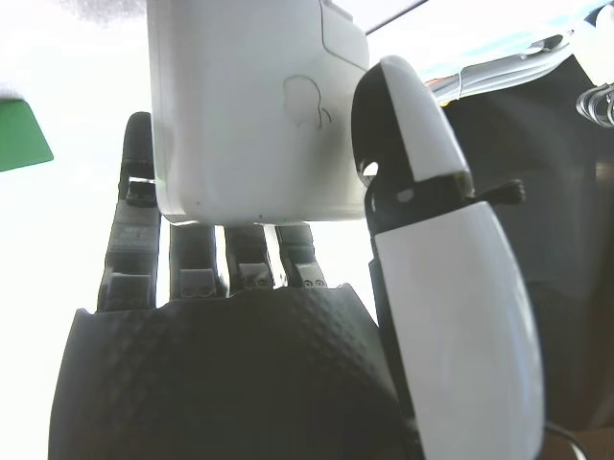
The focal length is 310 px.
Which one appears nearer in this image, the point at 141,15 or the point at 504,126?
the point at 141,15

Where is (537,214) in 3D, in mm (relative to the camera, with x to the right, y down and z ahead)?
(515, -55, 669)

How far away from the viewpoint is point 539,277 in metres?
0.71

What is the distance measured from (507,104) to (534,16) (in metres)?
0.65

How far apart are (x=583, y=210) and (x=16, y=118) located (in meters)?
0.89

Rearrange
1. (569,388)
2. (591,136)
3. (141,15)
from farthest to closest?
(569,388)
(591,136)
(141,15)

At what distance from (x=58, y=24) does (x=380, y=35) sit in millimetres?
168

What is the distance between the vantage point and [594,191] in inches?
24.34

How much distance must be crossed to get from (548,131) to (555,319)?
467 mm

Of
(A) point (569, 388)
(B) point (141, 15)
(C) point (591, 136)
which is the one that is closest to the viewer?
(B) point (141, 15)

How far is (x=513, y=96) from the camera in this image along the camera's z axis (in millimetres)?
642

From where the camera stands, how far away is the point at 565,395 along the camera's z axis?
0.87 metres

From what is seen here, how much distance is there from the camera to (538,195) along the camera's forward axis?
65.9 centimetres

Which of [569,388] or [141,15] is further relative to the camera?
[569,388]

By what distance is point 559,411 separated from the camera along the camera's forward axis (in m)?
0.90

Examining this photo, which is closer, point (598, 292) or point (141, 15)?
point (141, 15)

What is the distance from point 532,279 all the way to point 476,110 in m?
0.42

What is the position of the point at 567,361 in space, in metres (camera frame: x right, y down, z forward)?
(0.710, 0.340, 0.802)

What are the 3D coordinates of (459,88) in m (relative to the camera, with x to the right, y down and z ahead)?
(0.145, -0.146, 0.288)

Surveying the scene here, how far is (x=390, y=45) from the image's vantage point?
0.605 feet

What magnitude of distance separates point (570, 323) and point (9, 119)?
1.05m

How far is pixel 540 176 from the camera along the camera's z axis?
2.131 feet

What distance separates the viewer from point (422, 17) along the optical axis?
165 mm
